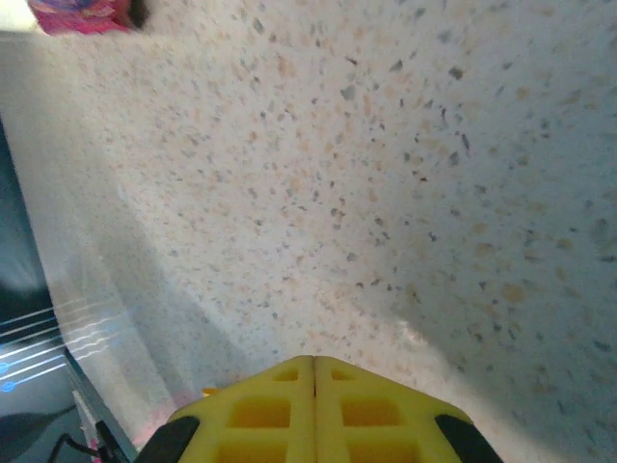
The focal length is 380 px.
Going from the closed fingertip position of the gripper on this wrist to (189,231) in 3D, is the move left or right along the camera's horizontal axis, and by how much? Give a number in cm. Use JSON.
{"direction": "left", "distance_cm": 5.8}

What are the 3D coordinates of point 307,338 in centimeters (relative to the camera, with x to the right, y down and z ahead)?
(-0.1, 3.5, 13.0)

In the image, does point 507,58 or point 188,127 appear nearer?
point 507,58

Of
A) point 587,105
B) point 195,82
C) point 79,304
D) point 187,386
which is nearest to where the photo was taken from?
point 587,105

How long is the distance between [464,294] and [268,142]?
7.4 cm

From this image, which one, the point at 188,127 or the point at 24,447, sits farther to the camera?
the point at 24,447

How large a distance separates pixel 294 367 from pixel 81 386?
67.0cm

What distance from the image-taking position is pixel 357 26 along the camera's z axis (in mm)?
87

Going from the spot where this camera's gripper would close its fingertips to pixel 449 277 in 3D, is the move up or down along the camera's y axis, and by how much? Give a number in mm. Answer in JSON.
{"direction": "up", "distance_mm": 25}

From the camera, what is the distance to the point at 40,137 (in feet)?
1.232

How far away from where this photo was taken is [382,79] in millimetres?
86

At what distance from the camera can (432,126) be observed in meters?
0.080

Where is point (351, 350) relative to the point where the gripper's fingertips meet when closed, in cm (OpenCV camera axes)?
(1.1, 0.1, 2.3)

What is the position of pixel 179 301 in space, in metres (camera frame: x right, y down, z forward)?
(-0.072, 0.036, 0.207)

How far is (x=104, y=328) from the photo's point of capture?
14.54 inches

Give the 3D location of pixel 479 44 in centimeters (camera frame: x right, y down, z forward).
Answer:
(3.2, -3.6, 7.0)

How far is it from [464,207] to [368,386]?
0.041 meters

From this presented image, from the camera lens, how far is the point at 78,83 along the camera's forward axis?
0.247m

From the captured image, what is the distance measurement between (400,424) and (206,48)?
0.130 meters

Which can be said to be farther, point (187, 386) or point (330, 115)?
point (187, 386)

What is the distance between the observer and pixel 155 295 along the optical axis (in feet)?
0.770

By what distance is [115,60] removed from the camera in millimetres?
193

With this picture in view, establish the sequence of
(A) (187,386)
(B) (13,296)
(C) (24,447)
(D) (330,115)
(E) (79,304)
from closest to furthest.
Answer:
(D) (330,115) < (A) (187,386) < (E) (79,304) < (B) (13,296) < (C) (24,447)

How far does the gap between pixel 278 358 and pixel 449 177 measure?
0.328 feet

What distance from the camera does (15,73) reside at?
1.270 ft

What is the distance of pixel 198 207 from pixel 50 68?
0.226 metres

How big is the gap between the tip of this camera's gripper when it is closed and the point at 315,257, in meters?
0.037
